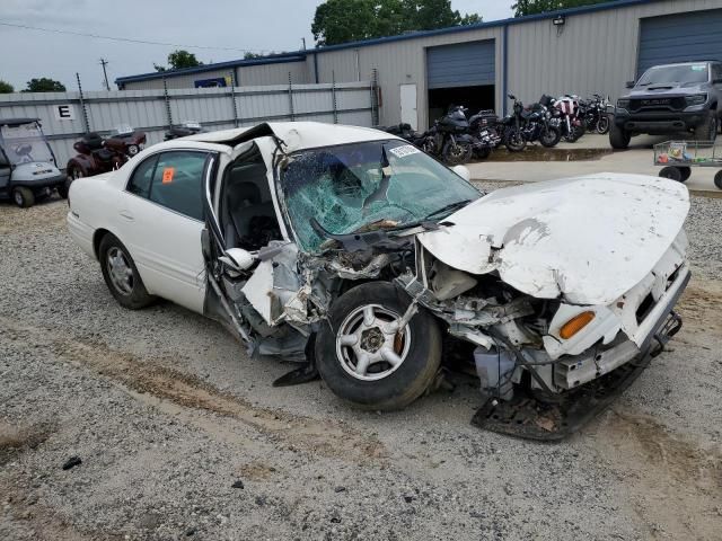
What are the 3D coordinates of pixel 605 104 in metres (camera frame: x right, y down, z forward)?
(7.59, -5.17, 18.98)

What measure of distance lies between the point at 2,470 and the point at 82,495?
60cm

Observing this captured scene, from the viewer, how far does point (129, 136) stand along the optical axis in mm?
14477

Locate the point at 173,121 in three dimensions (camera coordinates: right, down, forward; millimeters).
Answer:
(-5627, -4478, 18297)

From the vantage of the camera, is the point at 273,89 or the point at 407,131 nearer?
the point at 407,131

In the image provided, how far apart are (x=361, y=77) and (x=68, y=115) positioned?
13.6 metres

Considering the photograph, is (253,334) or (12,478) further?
(253,334)

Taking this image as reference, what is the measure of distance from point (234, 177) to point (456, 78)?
2083cm

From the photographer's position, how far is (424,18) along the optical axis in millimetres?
73000

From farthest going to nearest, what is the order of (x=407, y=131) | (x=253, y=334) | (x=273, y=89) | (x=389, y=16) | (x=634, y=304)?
1. (x=389, y=16)
2. (x=273, y=89)
3. (x=407, y=131)
4. (x=253, y=334)
5. (x=634, y=304)

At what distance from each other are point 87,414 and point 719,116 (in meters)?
15.4

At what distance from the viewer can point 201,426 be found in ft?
11.8

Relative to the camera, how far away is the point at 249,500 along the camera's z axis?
2887mm

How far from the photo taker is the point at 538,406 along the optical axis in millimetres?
3404

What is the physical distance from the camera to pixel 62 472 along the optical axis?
3.21m

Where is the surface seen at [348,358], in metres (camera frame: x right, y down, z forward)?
(-0.07, 0.51, 3.52)

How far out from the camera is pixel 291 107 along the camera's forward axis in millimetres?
21641

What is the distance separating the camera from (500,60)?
21.8 metres

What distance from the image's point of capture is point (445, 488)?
2.90m

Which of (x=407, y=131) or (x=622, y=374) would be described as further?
(x=407, y=131)

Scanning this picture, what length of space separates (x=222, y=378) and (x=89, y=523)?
1521 mm

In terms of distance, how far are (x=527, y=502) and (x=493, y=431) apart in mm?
555

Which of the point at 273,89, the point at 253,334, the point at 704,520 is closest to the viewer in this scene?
the point at 704,520
